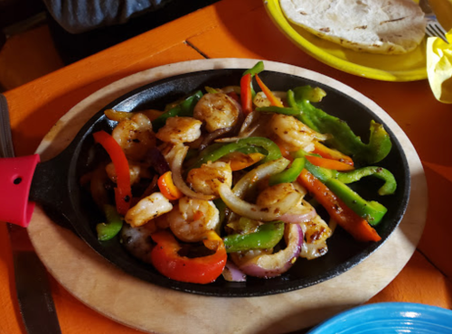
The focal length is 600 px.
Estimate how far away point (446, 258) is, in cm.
44.8
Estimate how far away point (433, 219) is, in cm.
46.9
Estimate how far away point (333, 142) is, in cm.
48.0
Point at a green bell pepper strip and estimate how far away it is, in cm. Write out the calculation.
Pixel: (339, 127)
Opposite edges: (287, 94), (385, 156)
Span in pixels = √((385 - 287)² + (156 - 94)²) = 116 px
Actual span ≈ 9.2 cm
Distance = focal length × actual span / span in pixels = 600 × 9.2 / 116 = 47.6 cm
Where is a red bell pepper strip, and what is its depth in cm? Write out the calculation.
Pixel: (118, 169)
Opposite edges: (104, 131), (127, 211)
Span in pixels = √((127 - 104)² + (211 - 131)²) = 83 px
Actual span ≈ 5.9 cm
Distance = focal length × actual span / span in pixels = 600 × 5.9 / 83 = 42.7 cm
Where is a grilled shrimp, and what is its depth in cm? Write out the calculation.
Pixel: (294, 133)
Opposite edges: (271, 121), (325, 139)
Span in pixels = √((325 - 271)² + (139 - 121)²) = 57 px
Actual span ≈ 4.2 cm
Distance = focal length × actual span / span in pixels = 600 × 4.2 / 57 = 44.2 cm
